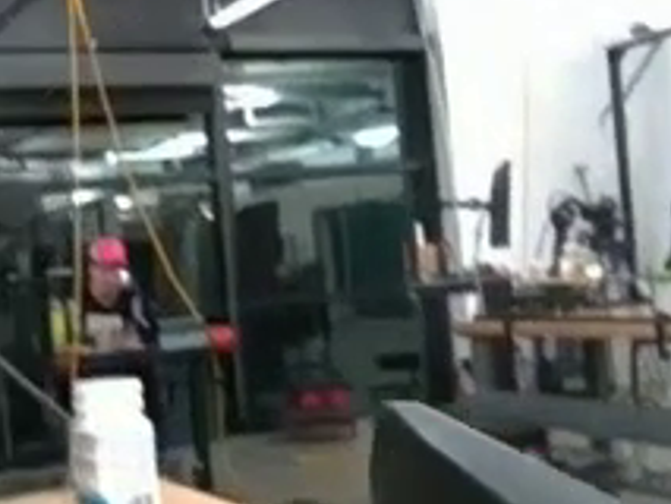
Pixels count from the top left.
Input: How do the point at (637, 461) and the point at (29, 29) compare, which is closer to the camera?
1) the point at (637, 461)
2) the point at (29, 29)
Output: 1)
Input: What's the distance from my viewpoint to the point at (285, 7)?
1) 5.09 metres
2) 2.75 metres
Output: 1)
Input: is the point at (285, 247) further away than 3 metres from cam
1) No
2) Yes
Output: 2)
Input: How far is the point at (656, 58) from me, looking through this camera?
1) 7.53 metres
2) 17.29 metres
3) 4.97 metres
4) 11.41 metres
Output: 3)
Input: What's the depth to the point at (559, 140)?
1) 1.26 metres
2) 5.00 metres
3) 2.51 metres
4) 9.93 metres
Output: 2)
